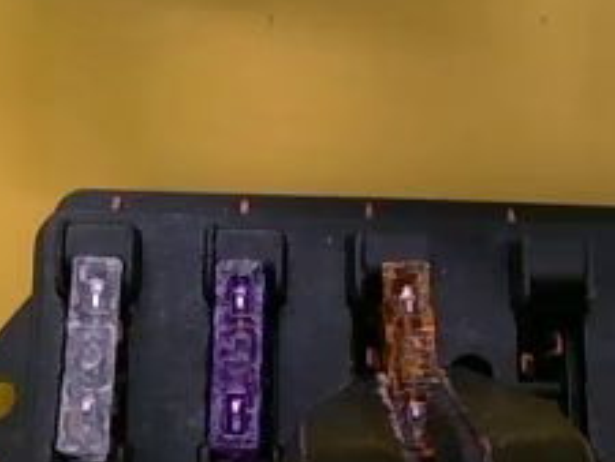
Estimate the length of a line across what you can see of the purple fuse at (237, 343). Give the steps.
Real size ≈ 2.0 cm
Edge pixels: (235, 461), (240, 261)
Size in the image = √((240 - 235)² + (461 - 261)²) = 200 px
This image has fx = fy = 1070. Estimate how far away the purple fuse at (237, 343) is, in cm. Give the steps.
Depth = focal length · real size / size in the image = 1070 · 2.0 / 200 = 10.7 cm
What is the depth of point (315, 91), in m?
0.14
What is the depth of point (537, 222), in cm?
11.9
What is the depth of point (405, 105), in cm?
14.3
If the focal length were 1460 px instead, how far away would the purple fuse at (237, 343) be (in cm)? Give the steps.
Depth = focal length · real size / size in the image = 1460 · 2.0 / 200 = 14.6 cm
